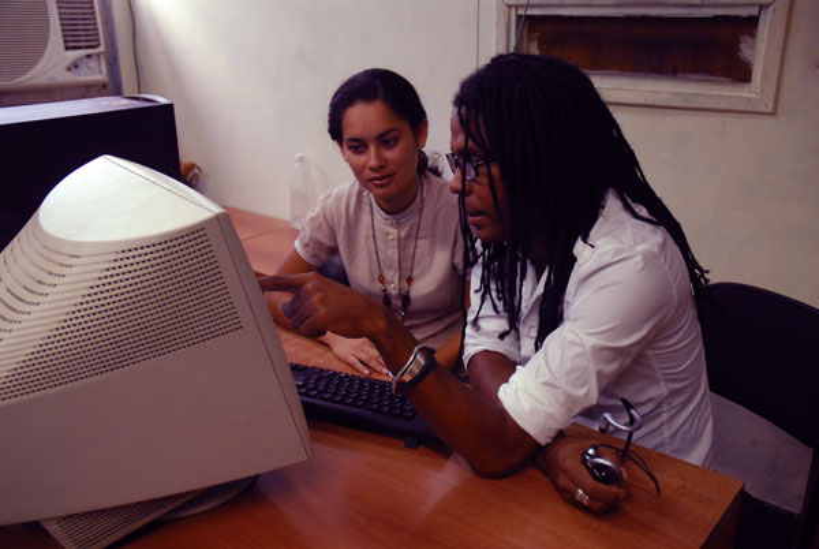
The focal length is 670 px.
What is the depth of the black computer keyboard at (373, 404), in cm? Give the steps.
Edges: (297, 392), (433, 432)
Physical size ≈ 21.3 cm
Size in pixels = √((433 − 297)² + (432 − 392)²) = 142 px
Depth = focal length × physical size ÷ size in pixels = 670 × 21.3 ÷ 142 = 100.5 cm
